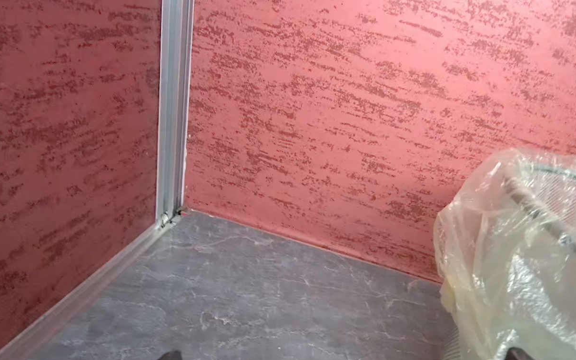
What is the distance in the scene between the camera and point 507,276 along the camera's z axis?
0.574 feet

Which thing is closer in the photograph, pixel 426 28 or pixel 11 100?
pixel 11 100

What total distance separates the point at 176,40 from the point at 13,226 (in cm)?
31.0

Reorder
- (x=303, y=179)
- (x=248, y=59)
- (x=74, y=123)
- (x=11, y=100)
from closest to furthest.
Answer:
1. (x=11, y=100)
2. (x=74, y=123)
3. (x=248, y=59)
4. (x=303, y=179)

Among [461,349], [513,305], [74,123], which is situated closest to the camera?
[513,305]

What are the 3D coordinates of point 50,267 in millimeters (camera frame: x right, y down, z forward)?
(-288, 103, 456)

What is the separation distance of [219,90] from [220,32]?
0.279 feet

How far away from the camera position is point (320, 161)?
56.7cm

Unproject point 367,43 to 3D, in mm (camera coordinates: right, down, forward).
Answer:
(123, -193, 477)

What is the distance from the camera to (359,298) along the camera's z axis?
0.500m

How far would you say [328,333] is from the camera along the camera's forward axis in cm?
43.5

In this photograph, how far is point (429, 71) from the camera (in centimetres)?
46.3

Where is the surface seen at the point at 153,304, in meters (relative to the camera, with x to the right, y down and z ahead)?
(-0.165, 0.148, 0.443)

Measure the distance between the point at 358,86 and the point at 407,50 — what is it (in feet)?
0.292

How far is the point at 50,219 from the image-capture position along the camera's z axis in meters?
0.436

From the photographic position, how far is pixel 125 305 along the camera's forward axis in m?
0.436

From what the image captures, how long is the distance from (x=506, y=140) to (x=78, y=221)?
2.065 ft

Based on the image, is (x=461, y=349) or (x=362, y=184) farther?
(x=362, y=184)

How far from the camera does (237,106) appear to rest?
0.575 metres

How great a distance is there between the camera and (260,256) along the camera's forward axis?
0.556 m

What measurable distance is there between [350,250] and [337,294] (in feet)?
0.432

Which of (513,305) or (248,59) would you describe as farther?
(248,59)

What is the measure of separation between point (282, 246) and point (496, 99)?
0.420 metres
